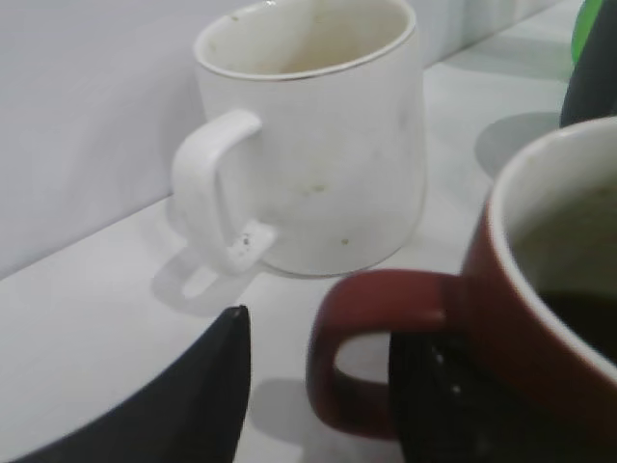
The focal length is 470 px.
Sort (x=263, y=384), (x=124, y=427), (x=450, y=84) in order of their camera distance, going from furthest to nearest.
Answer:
(x=450, y=84) > (x=263, y=384) > (x=124, y=427)

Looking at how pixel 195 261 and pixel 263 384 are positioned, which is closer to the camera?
pixel 263 384

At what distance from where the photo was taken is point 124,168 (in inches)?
8.91

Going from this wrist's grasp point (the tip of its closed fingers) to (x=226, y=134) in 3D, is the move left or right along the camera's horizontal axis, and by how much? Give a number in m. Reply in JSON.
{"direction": "left", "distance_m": 0.027}

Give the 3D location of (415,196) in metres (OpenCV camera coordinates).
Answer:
(0.042, -0.008, 0.188)

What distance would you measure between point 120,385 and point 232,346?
0.288 ft

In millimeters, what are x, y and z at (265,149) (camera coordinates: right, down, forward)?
(-14, -21, 151)

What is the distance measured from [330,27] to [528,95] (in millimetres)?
143

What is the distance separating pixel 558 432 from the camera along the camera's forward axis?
0.222ft

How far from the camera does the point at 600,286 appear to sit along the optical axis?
11.2cm

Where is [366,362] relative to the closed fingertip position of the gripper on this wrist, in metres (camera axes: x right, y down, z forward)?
(0.017, 0.013, 0.038)

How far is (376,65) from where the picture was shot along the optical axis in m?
0.140

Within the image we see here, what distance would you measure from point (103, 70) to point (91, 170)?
4.5 cm

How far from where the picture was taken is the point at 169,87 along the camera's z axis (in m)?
0.221

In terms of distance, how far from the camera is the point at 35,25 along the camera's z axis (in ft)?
0.585

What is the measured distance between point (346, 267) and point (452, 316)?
9.5 cm

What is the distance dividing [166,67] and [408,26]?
0.115 m

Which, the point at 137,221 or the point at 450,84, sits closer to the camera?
the point at 137,221

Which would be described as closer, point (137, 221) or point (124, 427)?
point (124, 427)

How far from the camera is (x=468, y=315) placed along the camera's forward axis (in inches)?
3.45

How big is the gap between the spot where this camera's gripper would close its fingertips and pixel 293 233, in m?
0.061

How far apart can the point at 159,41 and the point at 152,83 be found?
0.018 meters

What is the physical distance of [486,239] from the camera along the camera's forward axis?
83 mm

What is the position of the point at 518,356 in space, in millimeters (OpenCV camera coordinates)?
(33, 22, 76)

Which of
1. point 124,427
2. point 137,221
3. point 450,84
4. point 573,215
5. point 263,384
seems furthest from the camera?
point 450,84

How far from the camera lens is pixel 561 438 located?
2.60 inches

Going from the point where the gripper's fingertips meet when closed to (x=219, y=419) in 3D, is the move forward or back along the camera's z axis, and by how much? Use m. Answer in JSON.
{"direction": "back", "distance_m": 0.032}
